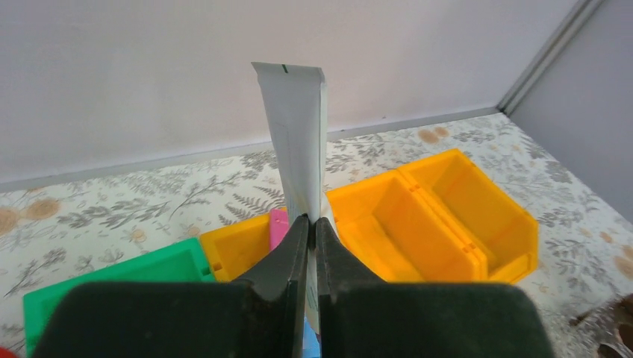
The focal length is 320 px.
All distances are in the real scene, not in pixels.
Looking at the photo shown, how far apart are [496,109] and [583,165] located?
210 mm

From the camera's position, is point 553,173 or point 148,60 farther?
point 553,173

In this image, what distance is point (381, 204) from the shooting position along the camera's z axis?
1.379 ft

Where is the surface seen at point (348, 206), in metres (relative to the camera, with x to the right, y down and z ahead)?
(0.035, 0.028, 0.377)

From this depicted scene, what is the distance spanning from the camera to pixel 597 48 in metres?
0.60

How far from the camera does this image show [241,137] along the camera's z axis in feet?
1.55

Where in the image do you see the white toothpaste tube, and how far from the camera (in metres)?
(298, 135), 0.139 metres

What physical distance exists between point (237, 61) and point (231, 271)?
9.47 inches

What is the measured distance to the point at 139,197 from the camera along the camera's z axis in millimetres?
382

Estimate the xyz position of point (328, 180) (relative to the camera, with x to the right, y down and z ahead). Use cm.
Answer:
(1.4, -0.2, 46.8)

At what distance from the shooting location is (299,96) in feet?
0.44

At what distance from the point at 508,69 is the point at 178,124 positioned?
65.1cm

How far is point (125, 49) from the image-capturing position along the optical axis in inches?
12.41

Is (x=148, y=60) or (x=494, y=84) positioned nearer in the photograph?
(x=148, y=60)

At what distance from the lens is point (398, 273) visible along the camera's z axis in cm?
38.9

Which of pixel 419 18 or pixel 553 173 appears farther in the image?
pixel 553 173

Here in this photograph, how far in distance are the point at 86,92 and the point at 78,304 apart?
0.38 metres

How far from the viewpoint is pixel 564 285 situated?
17.10 inches
